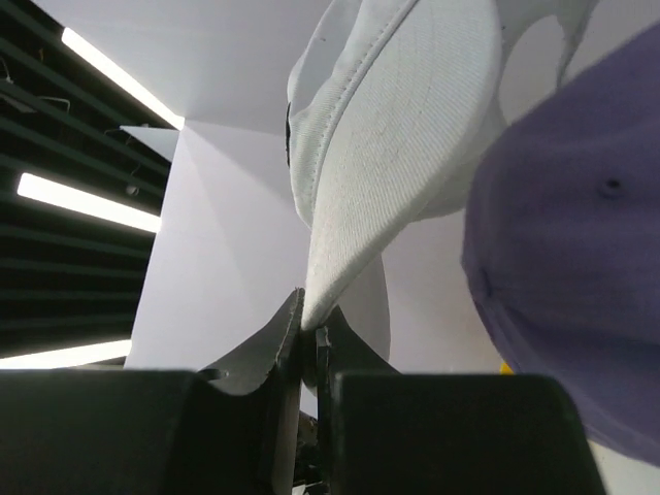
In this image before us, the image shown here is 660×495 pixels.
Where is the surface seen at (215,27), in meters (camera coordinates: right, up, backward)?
(-0.188, 0.369, -0.652)

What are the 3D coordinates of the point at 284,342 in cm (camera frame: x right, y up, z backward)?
(-1.1, -2.1, -9.3)

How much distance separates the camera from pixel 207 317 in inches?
40.65

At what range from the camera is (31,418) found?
0.031 metres

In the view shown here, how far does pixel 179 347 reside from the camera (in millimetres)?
1042

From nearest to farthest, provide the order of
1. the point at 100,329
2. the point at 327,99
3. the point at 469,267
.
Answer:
the point at 327,99
the point at 469,267
the point at 100,329

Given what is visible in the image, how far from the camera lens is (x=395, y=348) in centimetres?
92.8

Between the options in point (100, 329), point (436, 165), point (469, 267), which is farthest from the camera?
point (100, 329)

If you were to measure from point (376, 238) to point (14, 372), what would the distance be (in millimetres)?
87

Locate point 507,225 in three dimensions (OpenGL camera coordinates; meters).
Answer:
(0.067, 0.011, -0.152)

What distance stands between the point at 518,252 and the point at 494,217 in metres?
0.019

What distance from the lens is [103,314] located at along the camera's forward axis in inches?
110.75

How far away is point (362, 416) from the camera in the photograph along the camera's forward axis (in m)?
0.031

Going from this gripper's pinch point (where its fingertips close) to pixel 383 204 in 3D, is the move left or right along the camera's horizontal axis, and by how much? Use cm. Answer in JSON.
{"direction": "right", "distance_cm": 2.1}

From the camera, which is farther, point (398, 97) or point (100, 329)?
point (100, 329)

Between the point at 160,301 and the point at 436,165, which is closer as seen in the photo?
the point at 436,165

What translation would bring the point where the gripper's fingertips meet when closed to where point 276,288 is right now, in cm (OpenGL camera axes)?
(-12.6, -6.9, -85.1)

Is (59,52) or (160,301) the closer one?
(160,301)

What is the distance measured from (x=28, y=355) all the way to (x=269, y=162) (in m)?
2.113

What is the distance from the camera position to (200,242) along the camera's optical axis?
105.5 cm

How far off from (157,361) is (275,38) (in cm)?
83.4

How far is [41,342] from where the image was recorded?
7.889ft

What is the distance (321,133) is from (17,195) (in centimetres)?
240.9

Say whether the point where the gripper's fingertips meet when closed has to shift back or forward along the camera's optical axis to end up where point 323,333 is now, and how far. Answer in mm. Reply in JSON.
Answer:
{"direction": "back", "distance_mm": 50}

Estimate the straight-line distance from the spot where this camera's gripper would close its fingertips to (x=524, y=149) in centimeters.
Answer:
9.8

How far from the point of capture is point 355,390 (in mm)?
33

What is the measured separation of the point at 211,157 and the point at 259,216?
0.701ft
